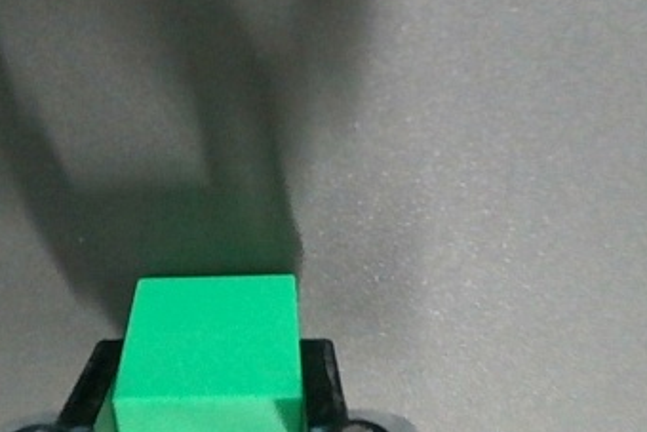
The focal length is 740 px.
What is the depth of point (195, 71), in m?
0.14
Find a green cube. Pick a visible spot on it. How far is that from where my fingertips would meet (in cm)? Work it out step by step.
Where the fingertips would meet: pixel (216, 414), depth ≈ 16.4 cm
Green cube: pixel (208, 394), depth ≈ 13.3 cm
Ahead = object depth - fingertip depth = 13.3 - 16.4 = -3.1 cm
Right of the fingertips ≈ 0.0 cm
Down from the fingertips ≈ -1.5 cm
Total distance = sqrt(ahead^2 + right^2 + down^2) = sqrt((-3.1)^2 + 0.0^2 + (-1.5)^2) = 3.4 cm
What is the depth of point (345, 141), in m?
0.14
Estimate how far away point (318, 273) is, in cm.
16.1
